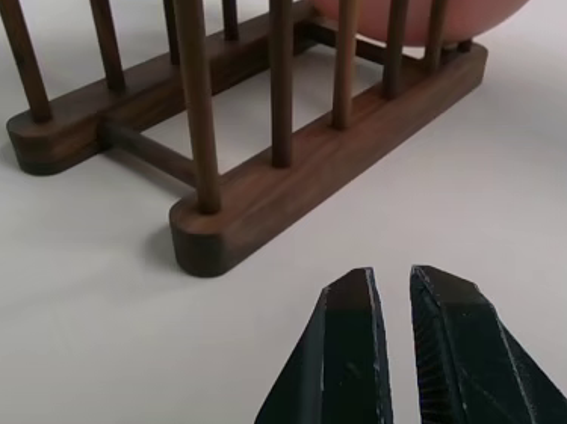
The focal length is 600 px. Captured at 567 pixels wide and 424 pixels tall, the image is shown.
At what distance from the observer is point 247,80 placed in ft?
1.068

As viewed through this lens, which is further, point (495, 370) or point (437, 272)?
point (437, 272)

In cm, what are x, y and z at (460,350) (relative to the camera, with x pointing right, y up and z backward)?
(2.2, -1.7, -7.1)

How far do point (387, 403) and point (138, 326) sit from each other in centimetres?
13.7

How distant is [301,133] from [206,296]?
0.273 ft

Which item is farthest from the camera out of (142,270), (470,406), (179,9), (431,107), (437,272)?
(431,107)

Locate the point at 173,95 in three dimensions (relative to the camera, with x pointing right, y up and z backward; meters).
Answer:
(-0.051, 0.055, -0.290)

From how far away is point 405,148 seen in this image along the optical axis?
10.71 inches

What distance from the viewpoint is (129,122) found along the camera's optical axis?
0.895ft

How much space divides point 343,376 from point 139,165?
8.17 inches

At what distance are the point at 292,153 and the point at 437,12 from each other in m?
0.108

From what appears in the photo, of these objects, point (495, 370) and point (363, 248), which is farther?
point (363, 248)

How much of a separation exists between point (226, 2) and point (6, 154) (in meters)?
0.128

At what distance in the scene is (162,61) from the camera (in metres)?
0.300

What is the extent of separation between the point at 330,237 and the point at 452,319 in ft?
0.480

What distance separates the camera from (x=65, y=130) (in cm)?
25.2

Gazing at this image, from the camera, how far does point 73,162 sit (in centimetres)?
25.8

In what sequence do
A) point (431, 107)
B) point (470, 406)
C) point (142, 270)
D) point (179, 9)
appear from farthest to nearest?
point (431, 107), point (142, 270), point (179, 9), point (470, 406)

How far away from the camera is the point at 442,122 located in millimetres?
289

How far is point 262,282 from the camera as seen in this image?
204 mm

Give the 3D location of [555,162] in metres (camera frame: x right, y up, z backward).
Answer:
(0.124, 0.023, -0.262)

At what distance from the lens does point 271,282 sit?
204mm

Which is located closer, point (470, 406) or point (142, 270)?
point (470, 406)
